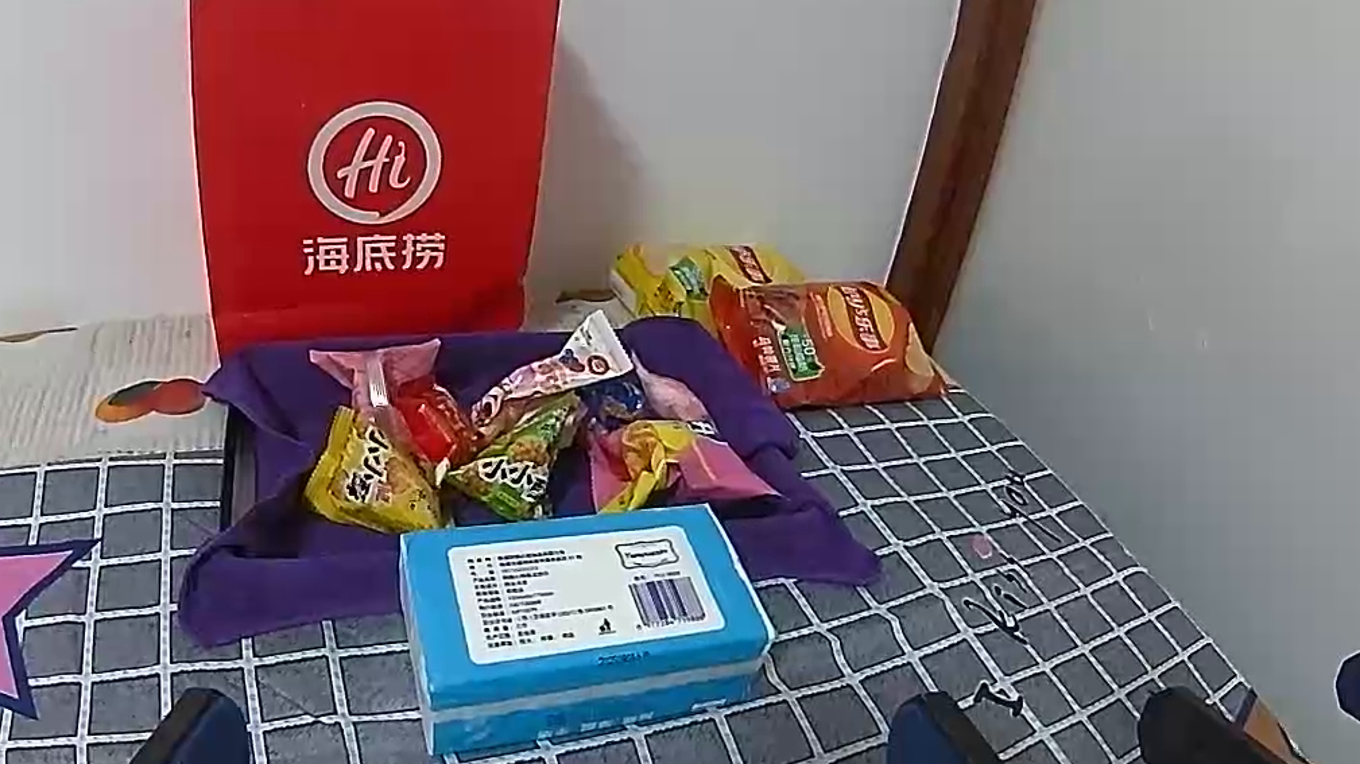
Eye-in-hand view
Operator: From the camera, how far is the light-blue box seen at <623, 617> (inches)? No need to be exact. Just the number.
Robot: 14
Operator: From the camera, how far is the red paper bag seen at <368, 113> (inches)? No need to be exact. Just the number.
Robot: 18
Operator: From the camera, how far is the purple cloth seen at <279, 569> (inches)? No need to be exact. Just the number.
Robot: 15
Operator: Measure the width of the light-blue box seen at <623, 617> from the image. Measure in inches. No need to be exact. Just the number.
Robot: 4
